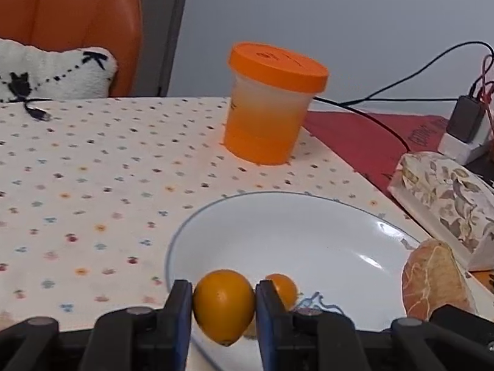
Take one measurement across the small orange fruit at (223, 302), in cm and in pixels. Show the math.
True span ≈ 2.5 cm
Opposite edges: (223, 270), (223, 345)
Span in pixels = 345 − 270 = 75 px
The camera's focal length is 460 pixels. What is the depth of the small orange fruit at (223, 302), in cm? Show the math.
Depth = focal length × true span ÷ span in pixels = 460 × 2.5 ÷ 75 = 15.3 cm
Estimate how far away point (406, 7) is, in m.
0.929
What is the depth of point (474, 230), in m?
0.360
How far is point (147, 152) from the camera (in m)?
0.432
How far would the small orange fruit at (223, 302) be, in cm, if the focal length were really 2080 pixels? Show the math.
Depth = focal length × true span ÷ span in pixels = 2080 × 2.5 ÷ 75 = 69.3 cm
